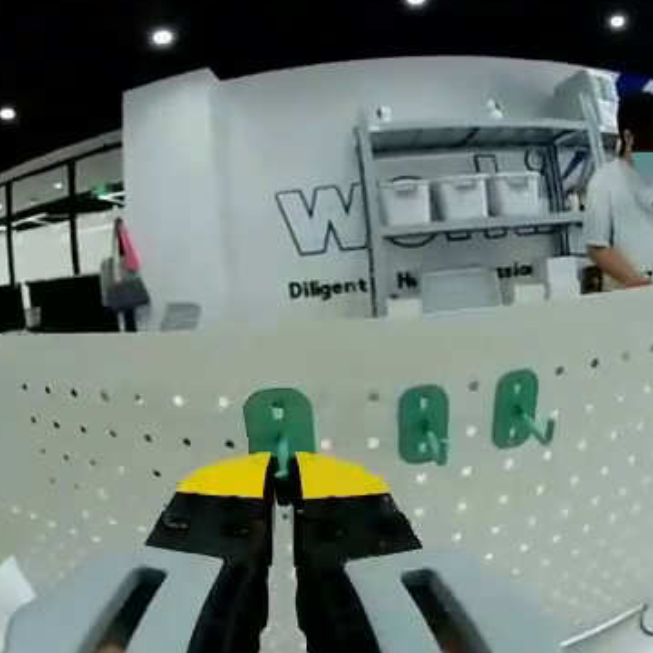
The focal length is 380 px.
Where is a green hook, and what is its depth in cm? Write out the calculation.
Position in the image: (278, 419)
Edge pixels: (246, 437), (313, 428)
Span in the image = √((313 − 246)² + (437 − 428)²) = 68 px
Physical span ≈ 2.4 cm
Depth = focal length × physical span / span in the image = 380 × 2.4 / 68 = 13.4 cm
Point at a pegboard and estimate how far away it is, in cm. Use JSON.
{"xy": [423, 501], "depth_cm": 17.6}
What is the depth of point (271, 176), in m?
2.618
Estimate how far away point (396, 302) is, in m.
2.170
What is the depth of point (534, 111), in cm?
226.9
